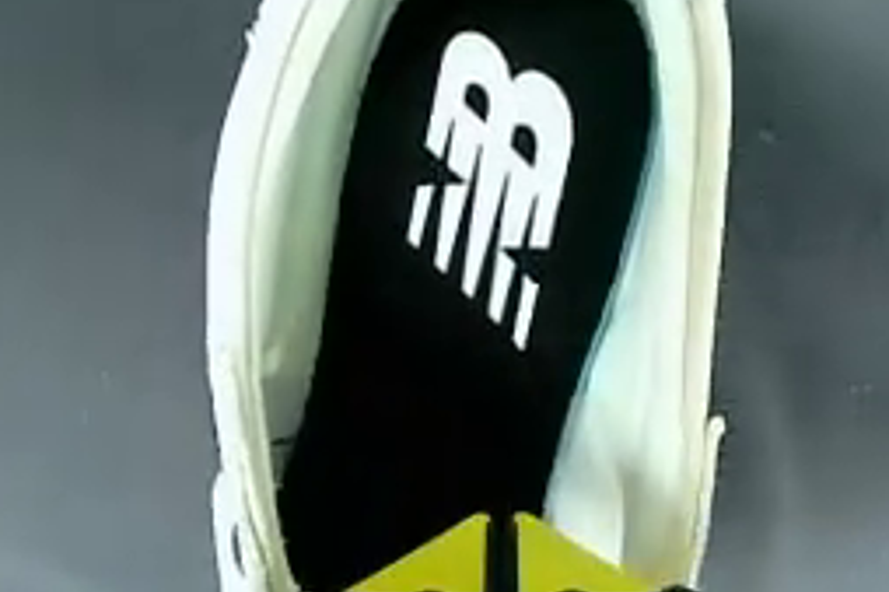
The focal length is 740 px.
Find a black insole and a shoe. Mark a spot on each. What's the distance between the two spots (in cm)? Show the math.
Black insole: at (502, 131), depth ≈ 14.0 cm
Shoe: at (463, 253), depth ≈ 14.5 cm
Gap in the image plane ≈ 2.5 cm
Depth gap = 14.5 − 14.0 = 0.5 cm
Distance = √(gap in the image plane² + depth gap²) = √(2.5² + 0.5²) = 2.5 cm
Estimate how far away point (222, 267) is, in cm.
10.6
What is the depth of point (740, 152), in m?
0.19
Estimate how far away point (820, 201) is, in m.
0.19
